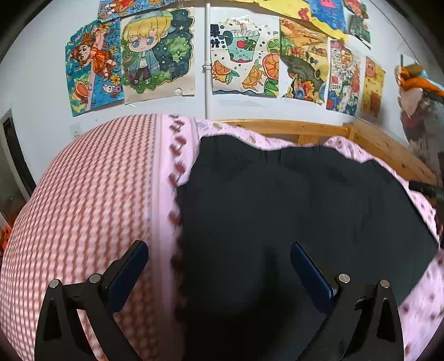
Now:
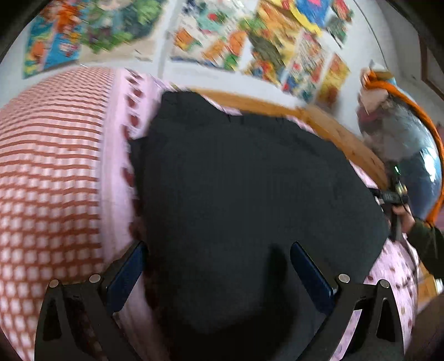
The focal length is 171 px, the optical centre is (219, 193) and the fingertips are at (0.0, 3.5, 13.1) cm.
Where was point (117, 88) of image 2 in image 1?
[161, 139]
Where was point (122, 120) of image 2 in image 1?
[167, 169]
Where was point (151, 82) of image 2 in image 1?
[192, 125]
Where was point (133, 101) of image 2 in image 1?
[175, 149]
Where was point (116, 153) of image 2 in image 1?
[164, 199]
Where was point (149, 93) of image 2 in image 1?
[190, 139]
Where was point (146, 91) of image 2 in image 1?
[187, 137]
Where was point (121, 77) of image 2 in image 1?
[163, 126]
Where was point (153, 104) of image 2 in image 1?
[194, 149]
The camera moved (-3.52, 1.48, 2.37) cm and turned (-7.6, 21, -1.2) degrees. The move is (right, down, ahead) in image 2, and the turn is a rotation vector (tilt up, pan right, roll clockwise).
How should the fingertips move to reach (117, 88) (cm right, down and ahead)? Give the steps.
In image 1: (161, 139)
Lens distortion: too large to triangulate
Depth by eye: about 15.1 cm
Right of the camera: about -12.4 cm
Down from the camera: about -12.6 cm
Offset = (right, down, depth) - fingertips = (-12.4, -12.6, 15.1) - (0.0, 3.5, 13.1) = (-12.4, -16.1, 2.0) cm
Would the fingertips close on that exact spot? no
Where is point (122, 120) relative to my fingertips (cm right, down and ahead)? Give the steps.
In image 1: (167, 169)
Lens distortion: too large to triangulate
Depth by eye: about 13.5 cm
Right of the camera: about -9.4 cm
Down from the camera: about -7.0 cm
Offset = (right, down, depth) - fingertips = (-9.4, -7.0, 13.5) - (0.0, 3.5, 13.1) = (-9.4, -10.5, 0.4) cm
Would the fingertips close on that exact spot? no
